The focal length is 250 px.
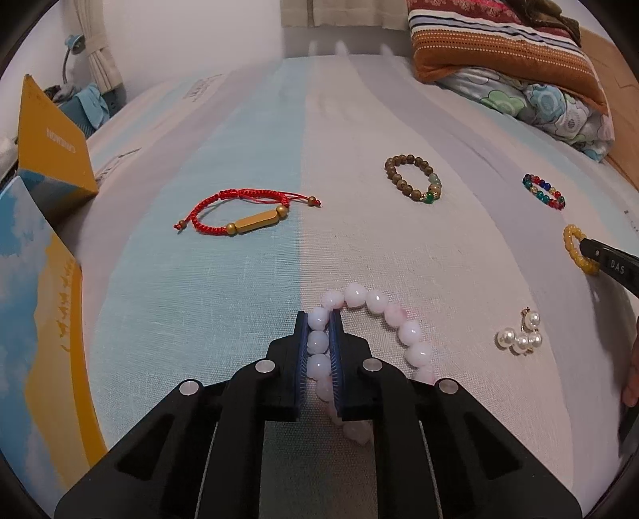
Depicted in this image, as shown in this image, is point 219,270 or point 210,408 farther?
point 219,270

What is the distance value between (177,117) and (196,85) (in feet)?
1.179

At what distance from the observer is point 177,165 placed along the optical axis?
255 mm

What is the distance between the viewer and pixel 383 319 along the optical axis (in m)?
0.117

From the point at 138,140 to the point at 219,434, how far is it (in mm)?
609

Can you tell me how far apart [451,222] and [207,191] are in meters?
0.205

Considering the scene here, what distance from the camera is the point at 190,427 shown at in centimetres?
5.0

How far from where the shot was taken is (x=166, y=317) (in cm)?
12.3

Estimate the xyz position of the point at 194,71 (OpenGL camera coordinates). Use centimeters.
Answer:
(-54.2, 84.3, -73.2)

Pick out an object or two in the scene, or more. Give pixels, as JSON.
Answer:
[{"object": "brown bead bracelet", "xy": [413, 180]}, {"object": "yellow bracelet", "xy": [571, 244]}, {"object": "yellow-and-blue box", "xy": [40, 280]}, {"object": "pink bead bracelet", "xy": [409, 331]}, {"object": "red cord bracelet", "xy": [244, 216]}]

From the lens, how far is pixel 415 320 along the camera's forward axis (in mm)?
115

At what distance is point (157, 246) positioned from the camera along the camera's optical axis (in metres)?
0.159

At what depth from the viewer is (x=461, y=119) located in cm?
35.0

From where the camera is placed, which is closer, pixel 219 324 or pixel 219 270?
pixel 219 324

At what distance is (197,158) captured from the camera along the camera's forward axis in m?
0.259

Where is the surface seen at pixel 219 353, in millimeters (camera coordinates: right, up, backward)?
(-49, -46, -111)

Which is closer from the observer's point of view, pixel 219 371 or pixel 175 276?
pixel 219 371

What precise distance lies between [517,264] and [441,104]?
1.529ft
